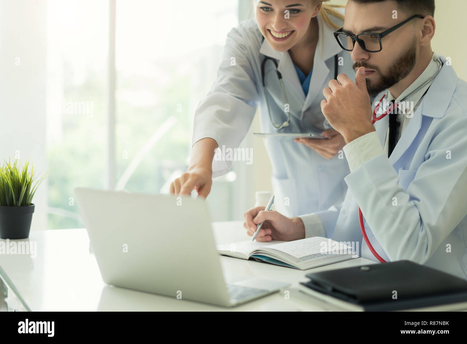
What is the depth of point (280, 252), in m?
1.200
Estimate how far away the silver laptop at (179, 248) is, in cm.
83.3
